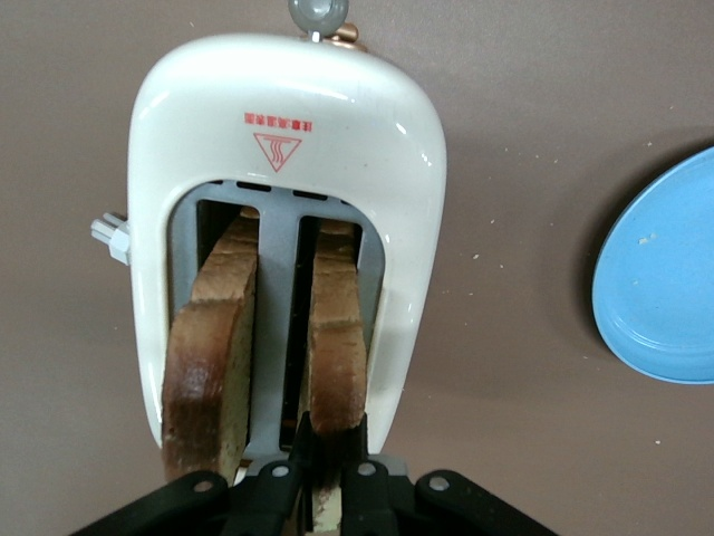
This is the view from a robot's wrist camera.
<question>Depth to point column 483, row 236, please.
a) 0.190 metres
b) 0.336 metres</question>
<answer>b)</answer>
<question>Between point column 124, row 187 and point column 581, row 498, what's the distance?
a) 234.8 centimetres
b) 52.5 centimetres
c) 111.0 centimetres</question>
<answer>b)</answer>
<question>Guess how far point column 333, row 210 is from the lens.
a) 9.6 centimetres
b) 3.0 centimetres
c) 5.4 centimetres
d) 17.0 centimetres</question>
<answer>d)</answer>
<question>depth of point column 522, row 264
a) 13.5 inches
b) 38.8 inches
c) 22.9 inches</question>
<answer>a)</answer>
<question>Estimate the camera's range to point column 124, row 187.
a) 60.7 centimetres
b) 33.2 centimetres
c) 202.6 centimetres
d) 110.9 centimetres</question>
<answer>b)</answer>
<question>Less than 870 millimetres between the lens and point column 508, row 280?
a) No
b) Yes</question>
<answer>b)</answer>
